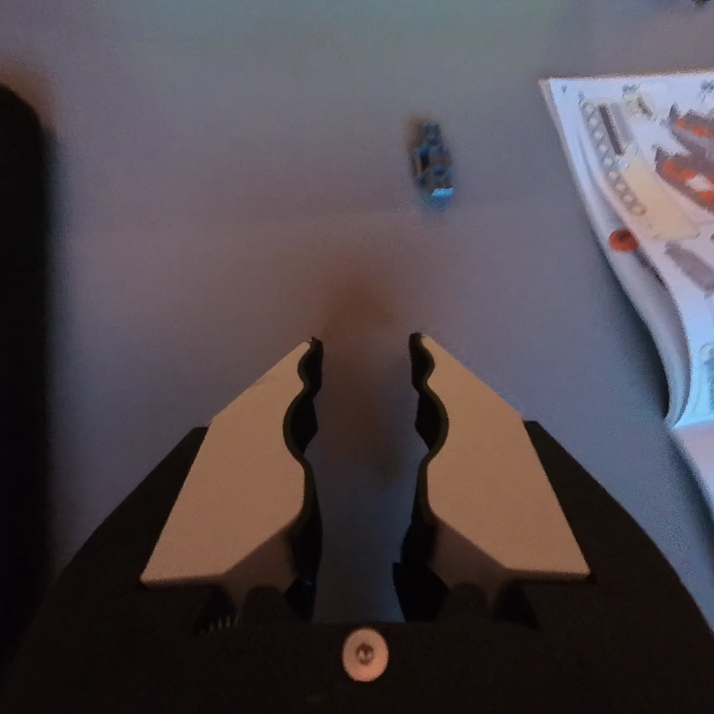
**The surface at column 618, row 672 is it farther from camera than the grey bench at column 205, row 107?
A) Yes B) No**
B) No

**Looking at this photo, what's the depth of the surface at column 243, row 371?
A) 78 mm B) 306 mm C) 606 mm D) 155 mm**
D) 155 mm

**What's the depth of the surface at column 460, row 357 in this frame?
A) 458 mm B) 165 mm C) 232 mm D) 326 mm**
B) 165 mm

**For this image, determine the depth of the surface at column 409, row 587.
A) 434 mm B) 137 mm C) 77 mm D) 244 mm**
B) 137 mm

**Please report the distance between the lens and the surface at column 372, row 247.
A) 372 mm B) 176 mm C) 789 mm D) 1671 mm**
B) 176 mm

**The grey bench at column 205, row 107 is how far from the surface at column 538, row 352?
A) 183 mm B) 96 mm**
A) 183 mm

